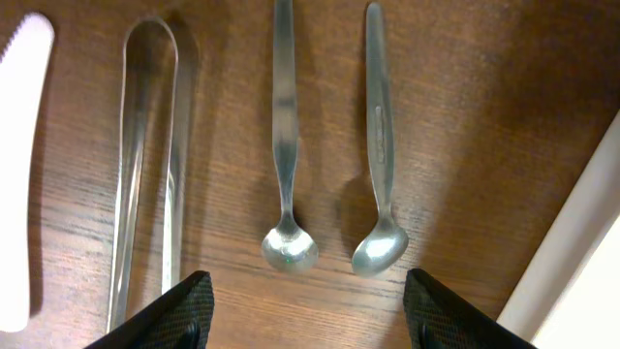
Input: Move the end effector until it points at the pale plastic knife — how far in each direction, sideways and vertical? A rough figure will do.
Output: Left: 122 mm, up: 59 mm
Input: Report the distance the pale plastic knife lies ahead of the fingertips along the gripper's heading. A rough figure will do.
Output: 70 mm
